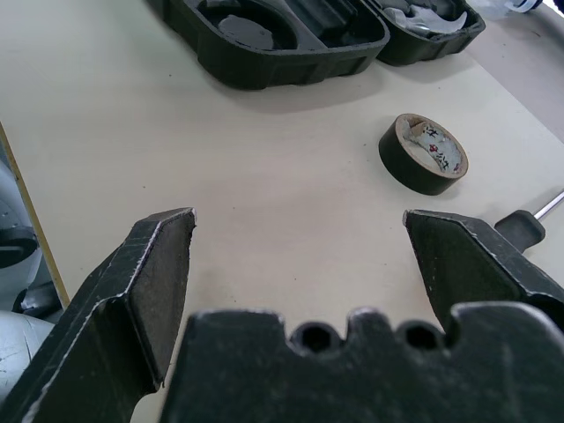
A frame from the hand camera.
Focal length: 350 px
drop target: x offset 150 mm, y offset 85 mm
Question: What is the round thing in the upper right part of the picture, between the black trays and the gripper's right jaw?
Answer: It is a roll of dark tape with a cardboard core.

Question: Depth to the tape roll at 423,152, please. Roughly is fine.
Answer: approximately 220 millimeters

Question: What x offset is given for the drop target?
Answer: 150 mm

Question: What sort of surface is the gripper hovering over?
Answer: A pale, flat tabletop

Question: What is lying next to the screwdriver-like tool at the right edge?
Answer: The right jaw of the gripper is next to it in the view.

